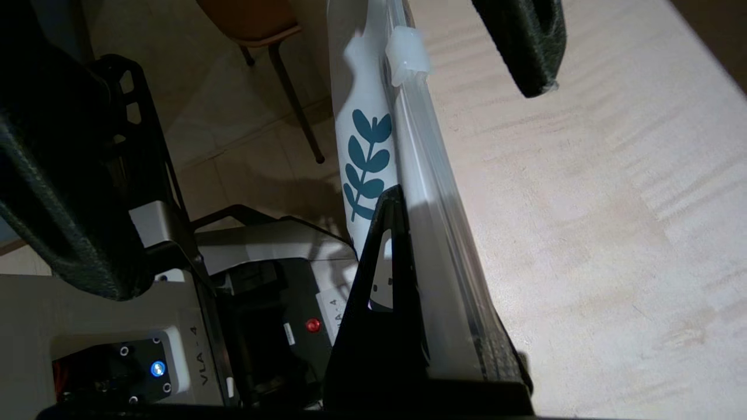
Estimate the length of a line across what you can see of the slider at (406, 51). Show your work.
Physical size ~ 1.2 cm
Edge pixels: (401, 25), (412, 79)
Apparent size = sqrt((412 - 401)**2 + (79 - 25)**2) = 55 px
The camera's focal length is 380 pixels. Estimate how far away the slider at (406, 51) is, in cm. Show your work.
Distance = focal length * physical size / apparent size = 380 * 1.2 / 55 = 8.3 cm
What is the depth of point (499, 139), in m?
0.221
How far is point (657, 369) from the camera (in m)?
0.183
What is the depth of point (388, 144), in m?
0.123
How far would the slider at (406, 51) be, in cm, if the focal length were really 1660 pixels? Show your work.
Distance = focal length * physical size / apparent size = 1660 * 1.2 / 55 = 36.2 cm
